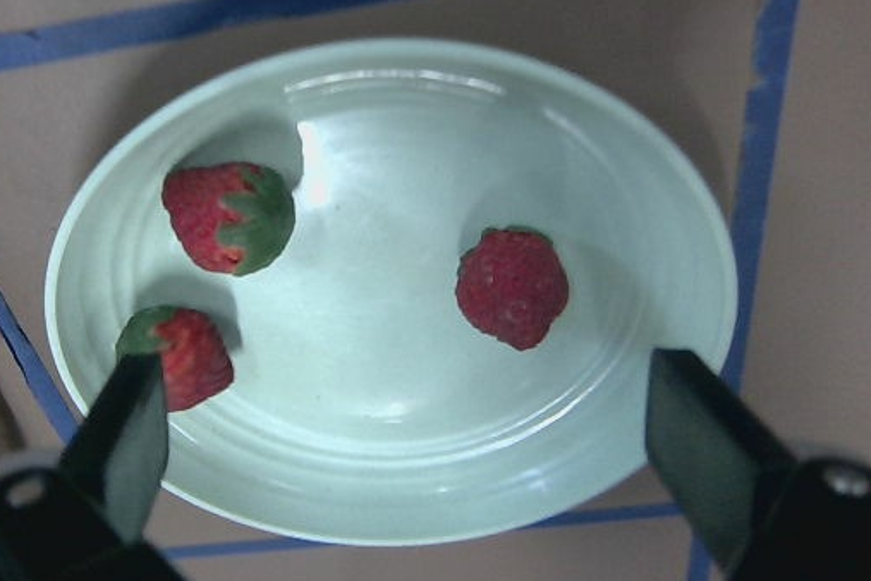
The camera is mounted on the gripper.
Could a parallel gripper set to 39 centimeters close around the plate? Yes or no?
yes
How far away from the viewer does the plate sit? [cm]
roughly 27.0 centimeters
